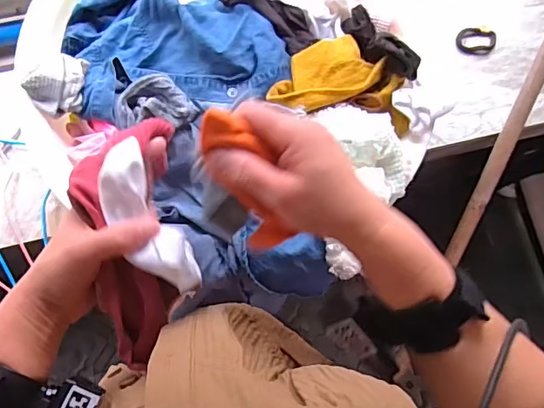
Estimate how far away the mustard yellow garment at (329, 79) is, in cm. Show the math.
Edge pixels: (269, 89), (409, 124)
True span ≈ 16.1 cm
Span in the image = √((409 - 269)² + (124 - 89)²) = 144 px
Focal length ≈ 500 px
Depth = focal length × true span / span in the image = 500 × 16.1 / 144 = 55.9 cm
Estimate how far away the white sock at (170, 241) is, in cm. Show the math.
Edge pixels: (111, 147), (184, 294)
True span ≈ 12.1 cm
Span in the image = √((184 - 111)² + (294 - 147)²) = 164 px
Depth = focal length × true span / span in the image = 500 × 12.1 / 164 = 36.9 cm
